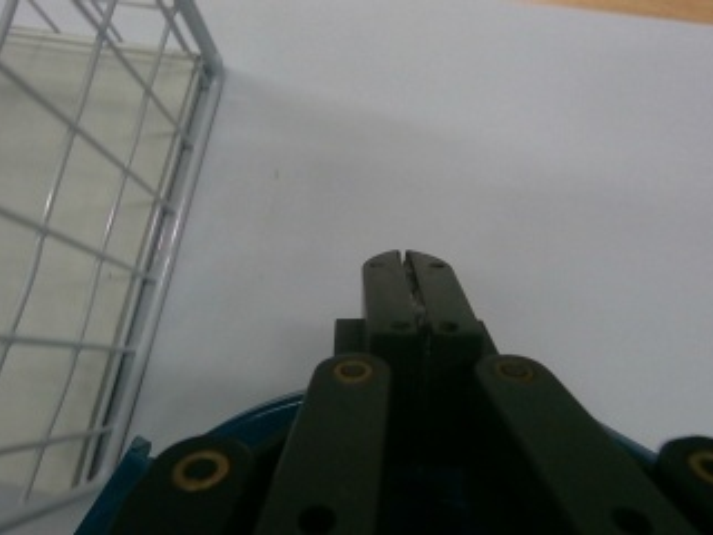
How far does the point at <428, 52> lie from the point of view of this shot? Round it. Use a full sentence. In this image, the depth of the point at <428, 52> is roughly 7 inches.
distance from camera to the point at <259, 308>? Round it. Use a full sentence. The depth at the point at <259, 308> is 7 inches.
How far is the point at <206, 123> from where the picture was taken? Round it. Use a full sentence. In camera coordinates, the point at <206, 123> has a depth of 7 inches.
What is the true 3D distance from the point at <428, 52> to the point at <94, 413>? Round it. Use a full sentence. The point at <94, 413> lies at a distance from the point at <428, 52> of about 7 inches.
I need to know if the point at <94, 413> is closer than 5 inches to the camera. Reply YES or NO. NO
